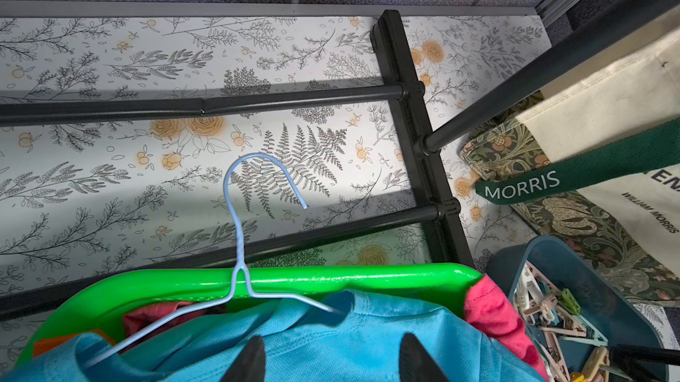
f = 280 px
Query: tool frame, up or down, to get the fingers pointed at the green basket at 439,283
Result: In the tool frame, pointing straight at the green basket at 439,283 requires the gripper to move down.
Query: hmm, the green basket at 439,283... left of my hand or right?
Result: Horizontally, the green basket is offset from the gripper to the right.
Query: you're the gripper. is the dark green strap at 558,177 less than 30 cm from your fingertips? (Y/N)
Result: N
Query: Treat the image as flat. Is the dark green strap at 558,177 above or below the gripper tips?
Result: The dark green strap at 558,177 appears above the gripper tips in the image.
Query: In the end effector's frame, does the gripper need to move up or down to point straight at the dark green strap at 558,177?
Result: In the tool frame, pointing straight at the dark green strap at 558,177 requires the gripper to move down.
